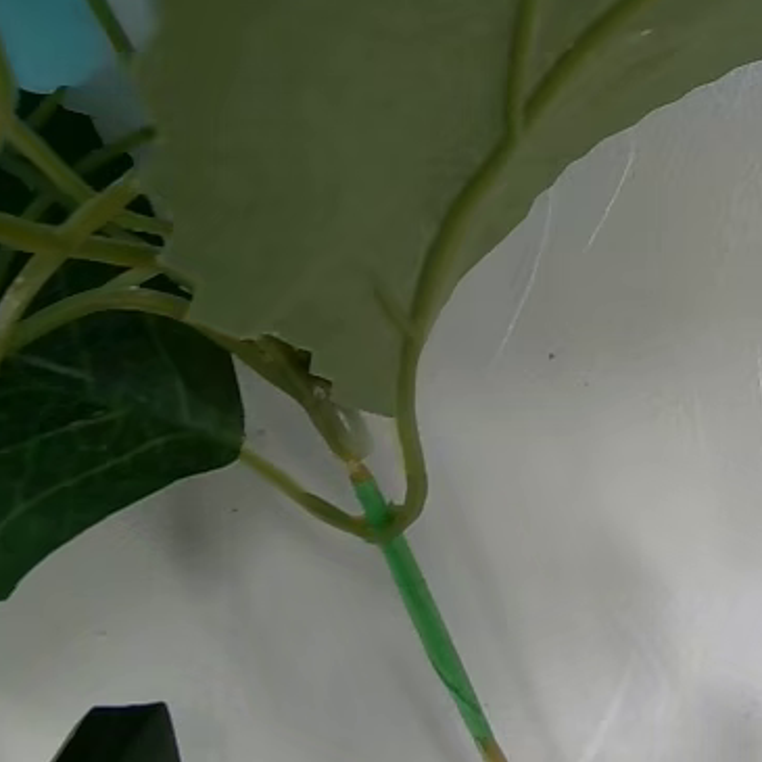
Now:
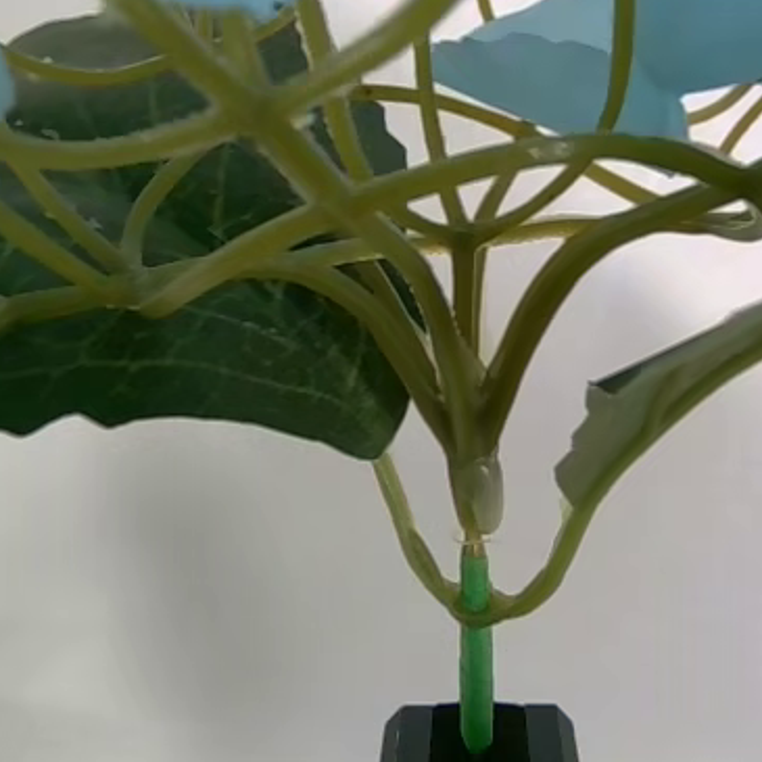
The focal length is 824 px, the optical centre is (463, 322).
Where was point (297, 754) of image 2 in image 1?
[685, 457]
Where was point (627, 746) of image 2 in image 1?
out of view
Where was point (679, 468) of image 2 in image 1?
out of view
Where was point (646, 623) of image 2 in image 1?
out of view
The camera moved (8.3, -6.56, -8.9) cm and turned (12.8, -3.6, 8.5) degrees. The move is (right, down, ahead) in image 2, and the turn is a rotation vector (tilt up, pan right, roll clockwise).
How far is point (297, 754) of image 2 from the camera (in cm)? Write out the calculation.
Same point in image 1: (685, 457)
Lens distortion: small
With the camera's turn undone = (685, 457) rotated by (-12.8, 3.6, -8.5) degrees = (791, 619)
Shift in x = 791 - 297 = 494 px
Pixels from centre = 791 - 463 = 328 px
Depth = (focal length * move right - pixels from centre * move ahead) / shift = (824 * 8.3 - 328 * (-8.9)) / 494 = (6839.2 - (-2919.2)) / 494 = 9758.4 / 494 = 19.8 cm
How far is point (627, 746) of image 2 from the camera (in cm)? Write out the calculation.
Same point in image 1: out of view, so can't triangulate
Estimated depth: about 18.9 cm
